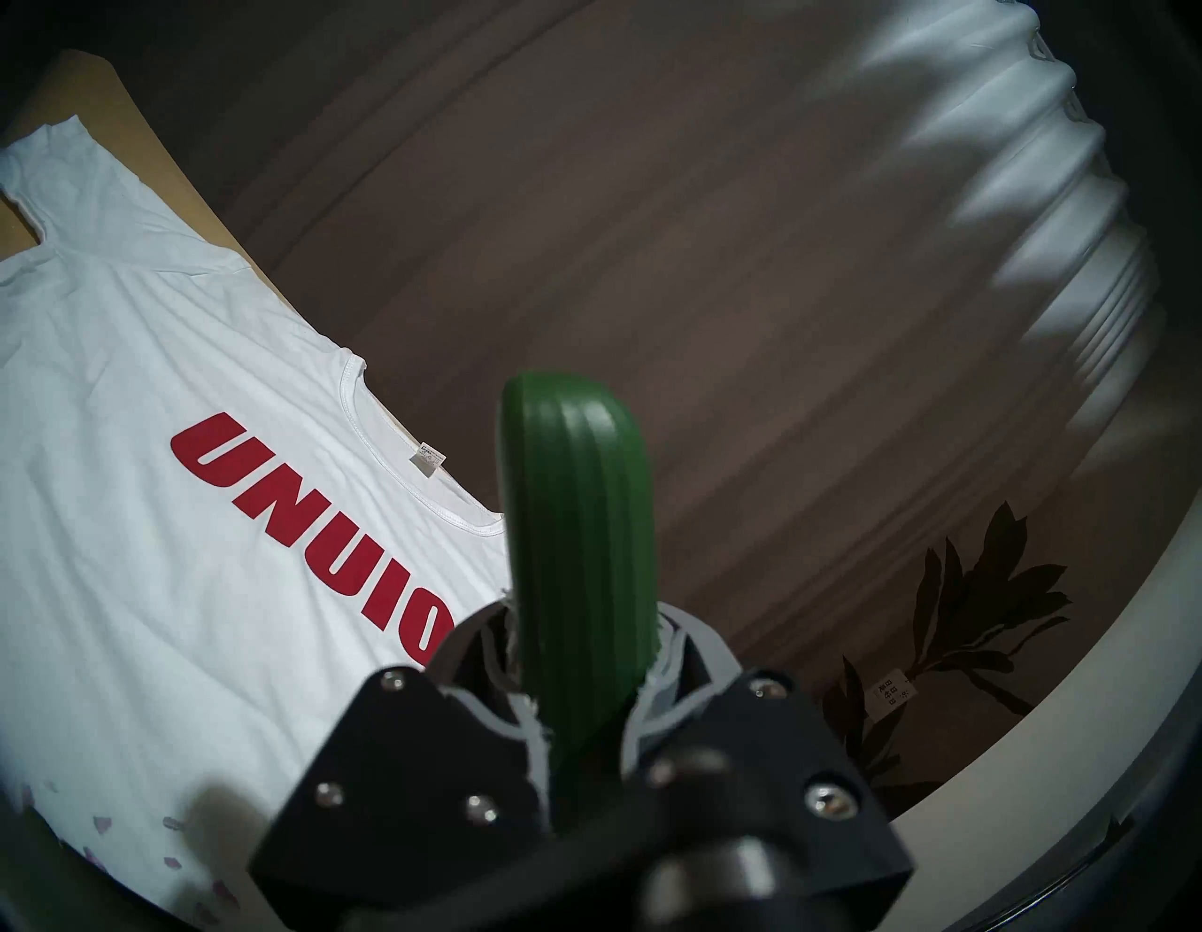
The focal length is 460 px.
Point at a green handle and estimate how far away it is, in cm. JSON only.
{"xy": [569, 445], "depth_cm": 8.1}
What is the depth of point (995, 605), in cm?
92.5
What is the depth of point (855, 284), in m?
1.010
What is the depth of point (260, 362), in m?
0.295
